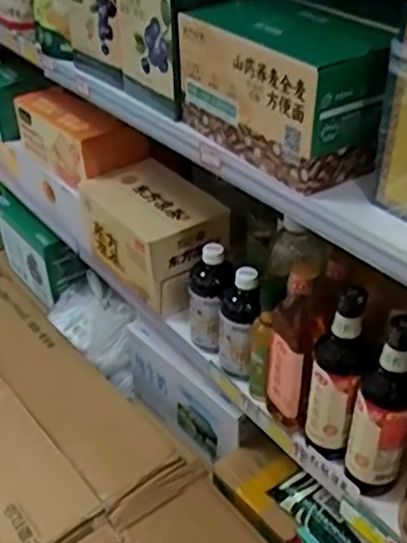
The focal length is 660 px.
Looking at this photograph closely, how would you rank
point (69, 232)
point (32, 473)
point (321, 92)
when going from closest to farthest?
point (321, 92), point (32, 473), point (69, 232)

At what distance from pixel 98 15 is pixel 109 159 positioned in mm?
279

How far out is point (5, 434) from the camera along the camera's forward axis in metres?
1.149

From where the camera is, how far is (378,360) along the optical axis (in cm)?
71.9

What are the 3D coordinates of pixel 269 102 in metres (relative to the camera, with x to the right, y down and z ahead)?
(0.067, -0.171, 0.679)

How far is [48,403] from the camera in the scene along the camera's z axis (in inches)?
55.18

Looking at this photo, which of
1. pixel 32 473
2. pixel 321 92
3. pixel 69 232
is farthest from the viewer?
pixel 69 232

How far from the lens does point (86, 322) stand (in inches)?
58.90

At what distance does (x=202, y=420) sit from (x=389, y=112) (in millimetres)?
702

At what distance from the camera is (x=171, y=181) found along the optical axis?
1156 mm

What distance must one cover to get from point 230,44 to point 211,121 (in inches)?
4.50

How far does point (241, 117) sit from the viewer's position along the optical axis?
2.371 ft

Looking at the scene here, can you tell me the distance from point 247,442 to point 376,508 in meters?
0.317

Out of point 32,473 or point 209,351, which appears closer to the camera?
point 209,351

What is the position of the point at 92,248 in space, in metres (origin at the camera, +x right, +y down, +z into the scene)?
(-0.203, -0.041, 1.205)

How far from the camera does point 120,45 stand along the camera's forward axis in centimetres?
88.8

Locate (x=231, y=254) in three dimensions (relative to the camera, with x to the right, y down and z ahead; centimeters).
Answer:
(4.9, -2.9, 114.5)

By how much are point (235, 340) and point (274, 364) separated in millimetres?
95

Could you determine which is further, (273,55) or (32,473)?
(32,473)

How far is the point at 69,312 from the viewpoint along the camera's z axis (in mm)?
1512

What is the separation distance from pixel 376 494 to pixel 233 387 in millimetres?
263

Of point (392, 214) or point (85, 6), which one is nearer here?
point (392, 214)

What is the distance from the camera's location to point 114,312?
1422mm
